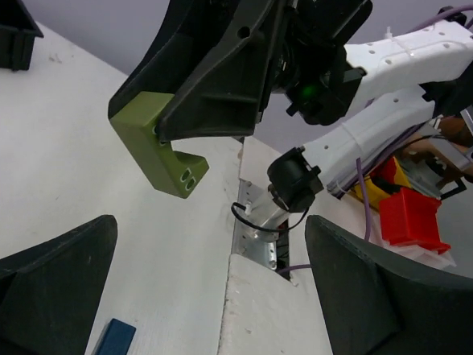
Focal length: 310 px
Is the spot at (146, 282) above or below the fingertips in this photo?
below
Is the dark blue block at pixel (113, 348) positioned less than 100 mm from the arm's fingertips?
no
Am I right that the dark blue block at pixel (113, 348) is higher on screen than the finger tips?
no
